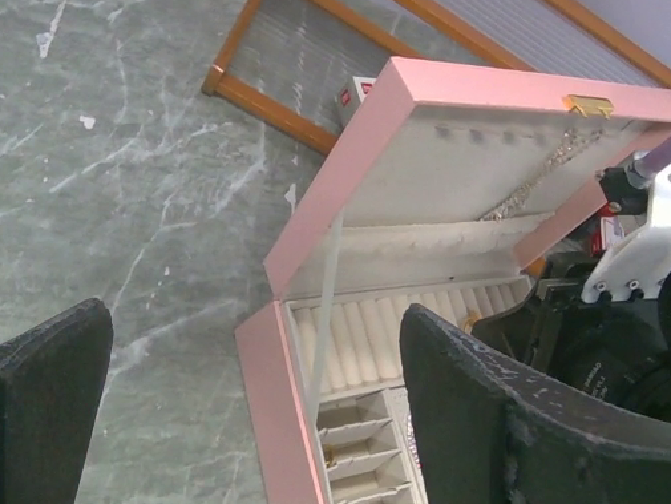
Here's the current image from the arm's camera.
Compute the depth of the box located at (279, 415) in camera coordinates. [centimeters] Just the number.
36.5
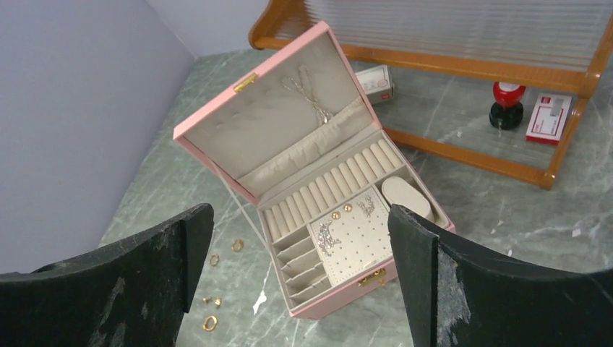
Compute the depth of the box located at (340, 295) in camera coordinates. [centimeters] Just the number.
39.4
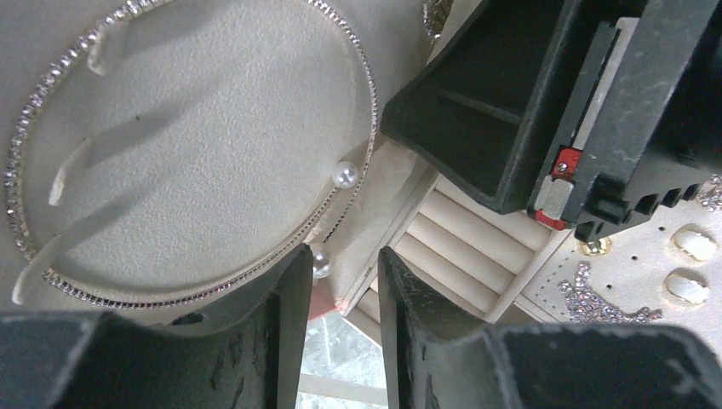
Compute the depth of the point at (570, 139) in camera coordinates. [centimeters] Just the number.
8.8
